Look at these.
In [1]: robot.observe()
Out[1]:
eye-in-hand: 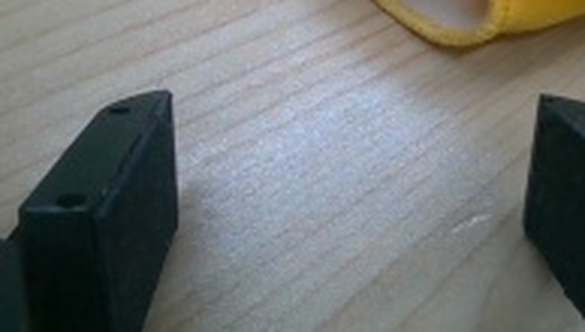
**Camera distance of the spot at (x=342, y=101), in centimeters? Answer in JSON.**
{"value_cm": 11.9}

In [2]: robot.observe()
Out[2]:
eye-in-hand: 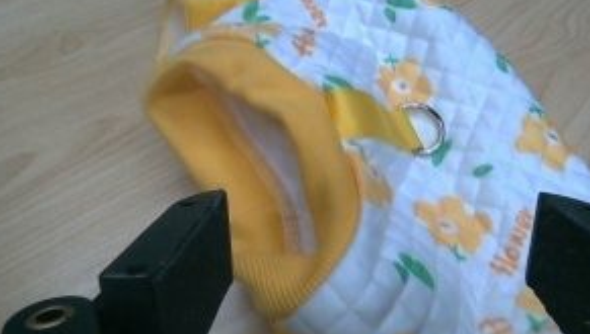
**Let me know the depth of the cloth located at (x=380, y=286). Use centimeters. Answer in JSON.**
{"value_cm": 11.7}

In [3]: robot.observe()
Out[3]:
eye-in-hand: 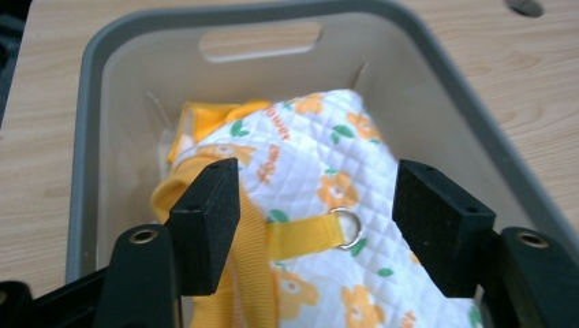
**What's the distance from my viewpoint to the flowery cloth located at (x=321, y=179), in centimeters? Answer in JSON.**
{"value_cm": 19.1}

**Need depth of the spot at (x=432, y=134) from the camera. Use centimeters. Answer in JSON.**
{"value_cm": 19.0}

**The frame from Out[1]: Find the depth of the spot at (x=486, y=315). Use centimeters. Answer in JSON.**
{"value_cm": 10.4}

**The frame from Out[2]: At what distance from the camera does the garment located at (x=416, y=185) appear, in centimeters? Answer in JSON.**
{"value_cm": 16.2}

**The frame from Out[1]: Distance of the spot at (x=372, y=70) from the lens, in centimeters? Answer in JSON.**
{"value_cm": 12.2}

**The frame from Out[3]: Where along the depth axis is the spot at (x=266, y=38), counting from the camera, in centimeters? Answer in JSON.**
{"value_cm": 25.4}

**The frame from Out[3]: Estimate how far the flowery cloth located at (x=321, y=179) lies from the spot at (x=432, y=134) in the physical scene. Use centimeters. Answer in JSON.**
{"value_cm": 7.7}

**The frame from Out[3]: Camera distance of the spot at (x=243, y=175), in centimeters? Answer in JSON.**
{"value_cm": 17.3}

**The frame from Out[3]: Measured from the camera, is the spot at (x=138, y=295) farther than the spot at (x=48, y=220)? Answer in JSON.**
{"value": false}

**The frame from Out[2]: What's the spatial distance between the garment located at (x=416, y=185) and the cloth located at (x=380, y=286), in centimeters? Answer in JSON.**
{"value_cm": 5.7}

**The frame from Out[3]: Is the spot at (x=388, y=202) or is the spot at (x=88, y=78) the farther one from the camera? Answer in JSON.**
{"value": "spot at (x=388, y=202)"}

